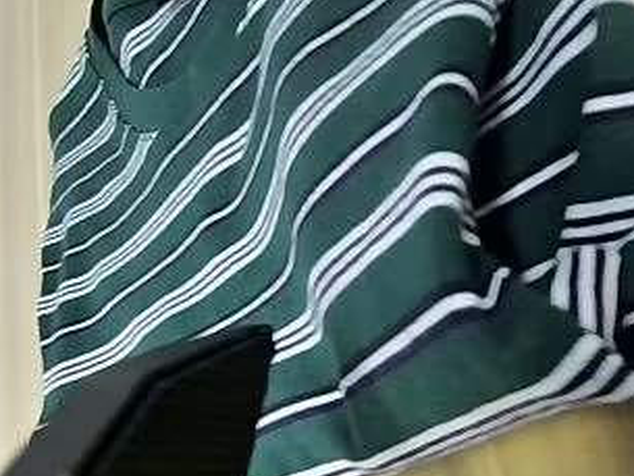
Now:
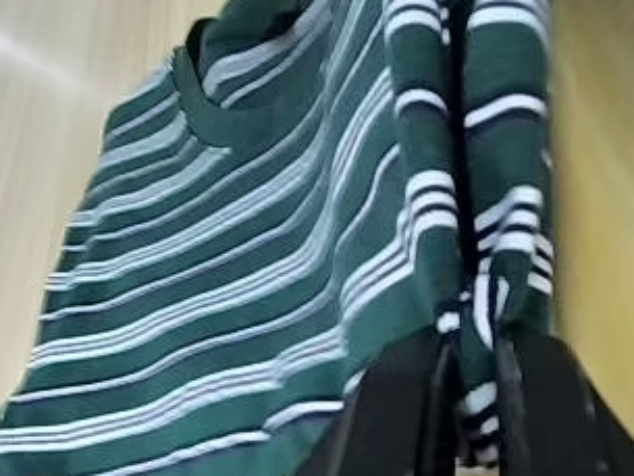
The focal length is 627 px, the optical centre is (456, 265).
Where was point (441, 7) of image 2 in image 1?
moved
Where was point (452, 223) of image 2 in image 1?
moved
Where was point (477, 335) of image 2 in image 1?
moved
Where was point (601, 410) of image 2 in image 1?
on the gripper
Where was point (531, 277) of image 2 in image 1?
moved
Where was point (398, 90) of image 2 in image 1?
moved
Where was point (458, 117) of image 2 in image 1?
moved
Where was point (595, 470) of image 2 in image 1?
on the gripper
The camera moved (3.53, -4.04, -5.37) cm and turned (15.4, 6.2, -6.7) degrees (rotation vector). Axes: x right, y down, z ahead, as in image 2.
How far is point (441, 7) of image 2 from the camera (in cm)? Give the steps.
In image 1: it moved, so can't triangulate
Depth by eye ~ 13.0 cm
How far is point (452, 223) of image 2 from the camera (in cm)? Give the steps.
In image 1: it moved, so can't triangulate
Depth by eye ~ 10.8 cm
